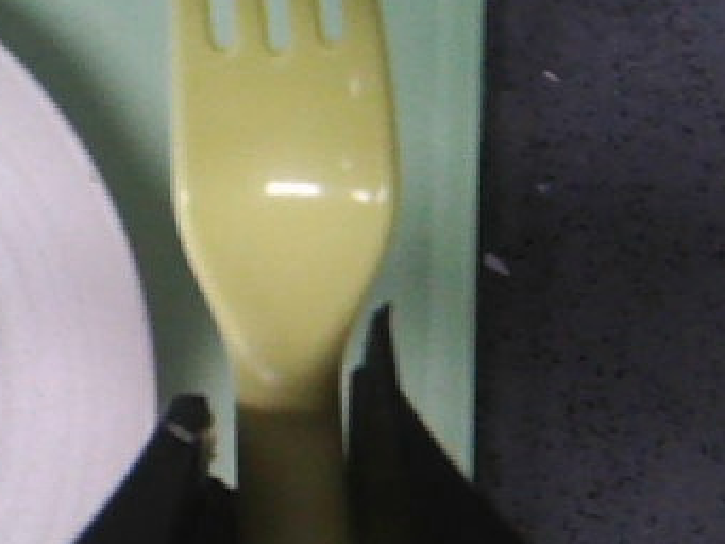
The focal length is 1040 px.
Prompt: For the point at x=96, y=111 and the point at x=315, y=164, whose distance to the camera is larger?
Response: The point at x=96, y=111

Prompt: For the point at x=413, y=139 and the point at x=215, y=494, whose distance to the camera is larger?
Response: The point at x=413, y=139

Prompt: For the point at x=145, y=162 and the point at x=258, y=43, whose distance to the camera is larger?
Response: The point at x=145, y=162

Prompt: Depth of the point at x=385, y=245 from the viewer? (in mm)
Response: 117mm

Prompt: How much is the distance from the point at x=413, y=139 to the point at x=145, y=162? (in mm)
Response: 66mm

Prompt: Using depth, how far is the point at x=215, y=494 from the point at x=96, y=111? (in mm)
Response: 170mm

